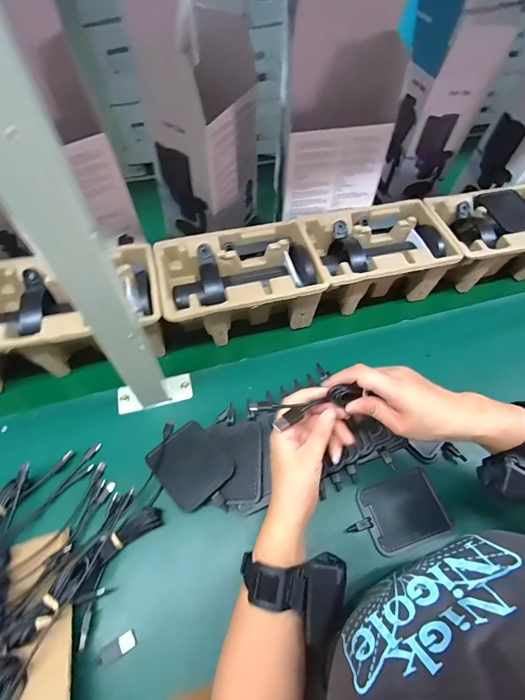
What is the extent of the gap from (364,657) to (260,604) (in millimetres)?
96

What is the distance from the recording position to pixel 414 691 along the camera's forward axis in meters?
0.209

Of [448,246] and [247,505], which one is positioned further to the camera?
[448,246]

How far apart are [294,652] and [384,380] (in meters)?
0.259

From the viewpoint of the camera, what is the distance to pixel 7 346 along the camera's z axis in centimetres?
41.6

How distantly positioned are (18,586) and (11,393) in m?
0.274

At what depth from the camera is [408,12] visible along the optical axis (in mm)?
586

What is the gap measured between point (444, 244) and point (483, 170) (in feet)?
0.908

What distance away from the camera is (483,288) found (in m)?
0.620

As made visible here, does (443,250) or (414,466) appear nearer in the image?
(414,466)

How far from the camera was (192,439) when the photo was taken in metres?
0.452

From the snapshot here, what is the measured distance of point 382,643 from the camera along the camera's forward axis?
24.8 cm

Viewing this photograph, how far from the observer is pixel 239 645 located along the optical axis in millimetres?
314

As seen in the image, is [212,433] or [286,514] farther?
[212,433]

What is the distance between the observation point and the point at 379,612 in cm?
27.0

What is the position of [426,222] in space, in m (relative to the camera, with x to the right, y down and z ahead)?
(0.269, -0.208, 0.567)

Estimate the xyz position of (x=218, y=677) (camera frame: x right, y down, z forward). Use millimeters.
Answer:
(-38, 289, 302)

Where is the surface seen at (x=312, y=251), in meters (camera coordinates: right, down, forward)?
(0.075, -0.144, 0.512)

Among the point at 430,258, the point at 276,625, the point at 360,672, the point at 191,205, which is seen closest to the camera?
the point at 360,672

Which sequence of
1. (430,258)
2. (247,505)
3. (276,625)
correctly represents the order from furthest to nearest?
(430,258) > (247,505) > (276,625)

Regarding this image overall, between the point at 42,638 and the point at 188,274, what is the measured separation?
45.1cm

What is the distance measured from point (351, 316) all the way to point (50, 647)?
21.81 inches

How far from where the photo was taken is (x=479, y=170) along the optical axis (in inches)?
27.20
